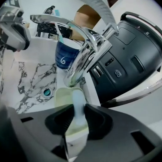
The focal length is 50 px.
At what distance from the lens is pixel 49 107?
188mm

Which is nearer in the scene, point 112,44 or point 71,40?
point 71,40

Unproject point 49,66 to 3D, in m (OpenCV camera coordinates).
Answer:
(-0.215, -0.098, 0.279)

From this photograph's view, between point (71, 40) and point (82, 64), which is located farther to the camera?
point (71, 40)

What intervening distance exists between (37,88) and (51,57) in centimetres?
19.8

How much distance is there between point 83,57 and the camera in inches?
3.41

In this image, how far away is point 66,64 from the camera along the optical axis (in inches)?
6.01

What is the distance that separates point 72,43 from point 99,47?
0.124 meters

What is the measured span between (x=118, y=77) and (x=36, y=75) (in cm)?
54.9

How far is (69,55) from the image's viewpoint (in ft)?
0.404

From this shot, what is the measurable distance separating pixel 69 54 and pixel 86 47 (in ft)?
0.211

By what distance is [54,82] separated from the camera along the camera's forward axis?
259 mm

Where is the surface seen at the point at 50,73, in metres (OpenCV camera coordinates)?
(-0.190, -0.045, 0.267)

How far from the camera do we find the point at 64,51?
114 millimetres

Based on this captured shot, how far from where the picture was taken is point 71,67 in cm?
11.8

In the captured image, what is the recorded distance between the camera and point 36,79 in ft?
0.680

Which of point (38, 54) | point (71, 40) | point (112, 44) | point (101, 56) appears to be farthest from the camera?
point (112, 44)
